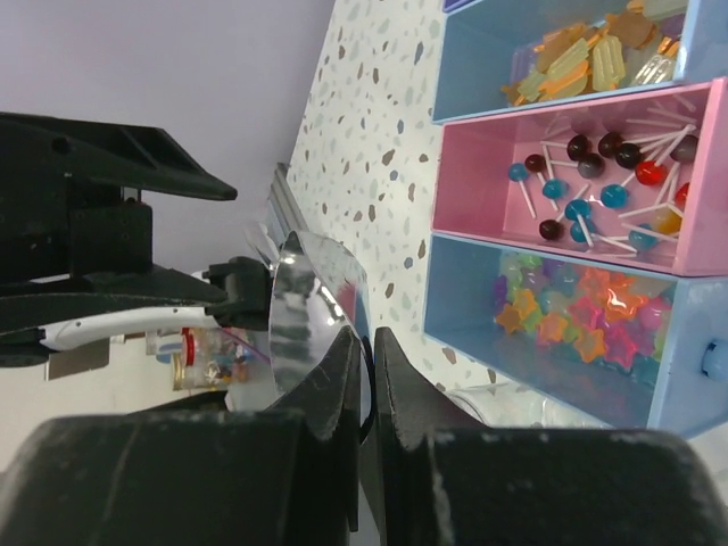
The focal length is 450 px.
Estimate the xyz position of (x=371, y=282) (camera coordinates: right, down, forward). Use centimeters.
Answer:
(-0.2, 0.3, 52.8)

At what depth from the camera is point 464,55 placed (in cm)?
31.2

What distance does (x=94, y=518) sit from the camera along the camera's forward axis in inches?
1.15

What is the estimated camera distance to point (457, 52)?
0.309 meters

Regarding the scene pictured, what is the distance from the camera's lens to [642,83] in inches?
9.46

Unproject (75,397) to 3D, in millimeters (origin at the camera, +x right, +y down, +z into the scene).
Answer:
(-1466, 580, 2181)

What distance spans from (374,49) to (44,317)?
0.447 metres

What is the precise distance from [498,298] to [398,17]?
337 mm

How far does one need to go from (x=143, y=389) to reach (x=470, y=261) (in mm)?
2452

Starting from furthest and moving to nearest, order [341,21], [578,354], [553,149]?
[341,21], [553,149], [578,354]

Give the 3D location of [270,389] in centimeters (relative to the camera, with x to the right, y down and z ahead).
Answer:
(-18.3, 19.5, 79.5)

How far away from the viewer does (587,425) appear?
3.3cm

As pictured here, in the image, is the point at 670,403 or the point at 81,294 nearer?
the point at 670,403

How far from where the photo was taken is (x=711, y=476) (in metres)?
0.226

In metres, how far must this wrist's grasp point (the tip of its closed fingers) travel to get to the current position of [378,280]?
0.366

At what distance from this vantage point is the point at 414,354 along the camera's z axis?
1.484 feet

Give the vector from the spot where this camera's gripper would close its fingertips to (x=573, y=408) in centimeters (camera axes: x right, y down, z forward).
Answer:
(10.0, 4.5, 6.8)

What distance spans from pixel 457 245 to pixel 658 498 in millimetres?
295

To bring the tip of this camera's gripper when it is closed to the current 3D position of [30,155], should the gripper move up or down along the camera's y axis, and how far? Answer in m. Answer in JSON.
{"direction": "up", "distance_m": 0.076}

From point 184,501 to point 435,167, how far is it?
1.377 ft

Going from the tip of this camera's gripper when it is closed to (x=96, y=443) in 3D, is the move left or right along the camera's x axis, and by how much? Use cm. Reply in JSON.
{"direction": "left", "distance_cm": 1.9}

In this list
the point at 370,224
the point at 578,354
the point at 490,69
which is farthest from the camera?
the point at 370,224

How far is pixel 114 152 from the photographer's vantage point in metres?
0.235

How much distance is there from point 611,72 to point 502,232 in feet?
0.417

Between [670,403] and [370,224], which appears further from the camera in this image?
[370,224]

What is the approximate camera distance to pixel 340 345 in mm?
120

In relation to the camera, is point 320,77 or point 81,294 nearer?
point 81,294
